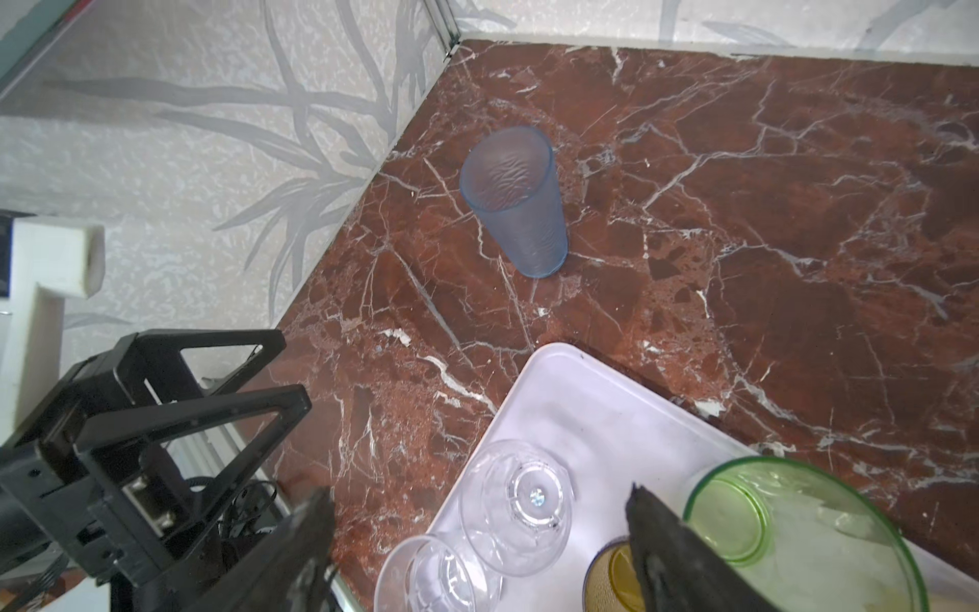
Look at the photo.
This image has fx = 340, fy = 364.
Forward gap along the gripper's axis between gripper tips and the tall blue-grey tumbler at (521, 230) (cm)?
24.0 cm
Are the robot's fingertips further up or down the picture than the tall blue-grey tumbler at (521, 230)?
down
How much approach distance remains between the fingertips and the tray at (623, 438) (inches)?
6.6 in
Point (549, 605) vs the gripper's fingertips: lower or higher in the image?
lower
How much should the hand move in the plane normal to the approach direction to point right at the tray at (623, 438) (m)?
0.131 m to the right / 0.150 m down
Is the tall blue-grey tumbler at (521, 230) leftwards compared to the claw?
no
